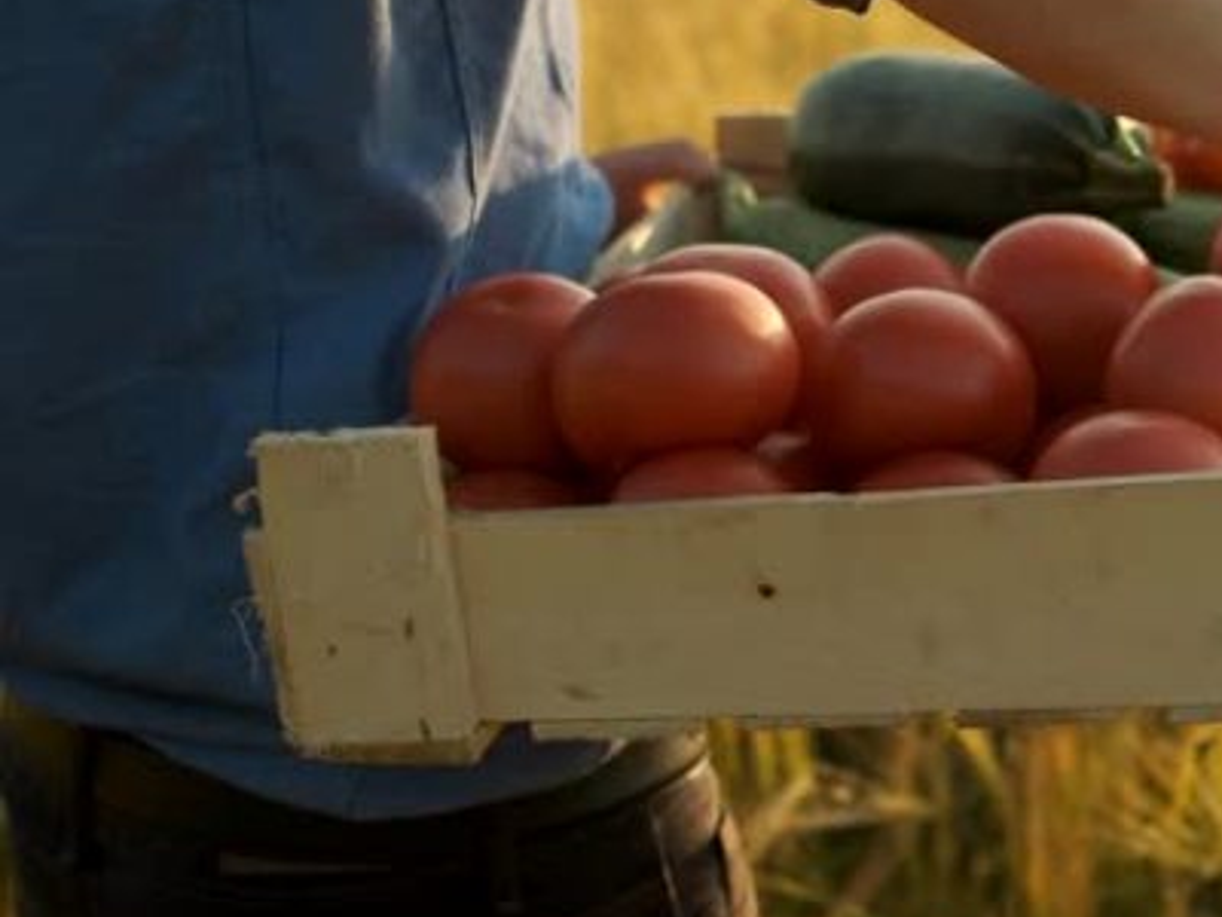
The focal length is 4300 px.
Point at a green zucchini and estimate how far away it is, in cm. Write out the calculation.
Position in the image: (960, 148)
Edge pixels: (792, 126), (1165, 169)
Size in the image = sqrt((1165 - 792)^2 + (169 - 126)^2) = 375 px
Real size ≈ 15.3 cm
Distance = focal length * real size / size in the image = 4300 * 15.3 / 375 = 175.4 cm
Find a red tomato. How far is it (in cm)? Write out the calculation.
Position in the image: (673, 368)
Edge pixels: (554, 398), (792, 340)
Size in the image = sqrt((792 - 554)^2 + (398 - 340)^2) = 245 px
Real size ≈ 7.4 cm
Distance = focal length * real size / size in the image = 4300 * 7.4 / 245 = 129.9 cm
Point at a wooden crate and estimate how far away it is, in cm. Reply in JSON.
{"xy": [936, 588], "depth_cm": 124.8}
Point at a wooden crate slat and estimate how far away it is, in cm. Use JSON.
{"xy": [924, 603], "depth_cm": 125.0}
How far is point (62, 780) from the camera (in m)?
1.46
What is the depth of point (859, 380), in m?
1.32
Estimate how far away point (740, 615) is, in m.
1.26
